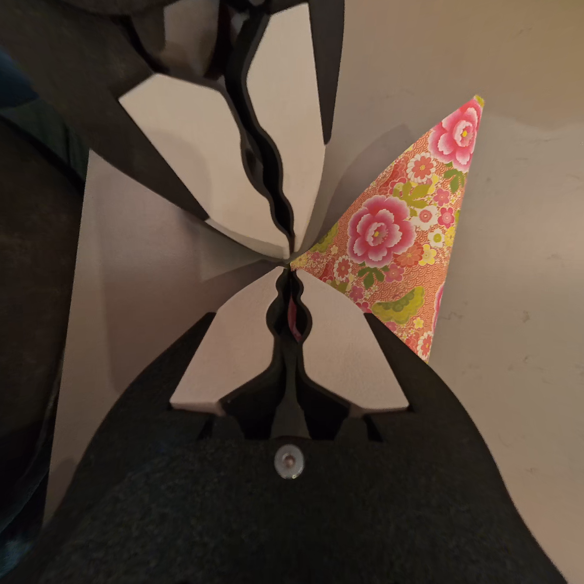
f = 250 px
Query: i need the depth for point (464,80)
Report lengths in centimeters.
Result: About 16.1 cm from the camera.
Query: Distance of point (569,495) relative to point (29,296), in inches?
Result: 14.9 in
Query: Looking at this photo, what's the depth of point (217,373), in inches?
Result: Looks like 2.8 in.
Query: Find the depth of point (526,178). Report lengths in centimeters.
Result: It's 16.5 cm away.
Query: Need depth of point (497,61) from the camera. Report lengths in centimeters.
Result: Somewhere near 16.4 cm.
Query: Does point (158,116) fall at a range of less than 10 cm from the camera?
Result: Yes.
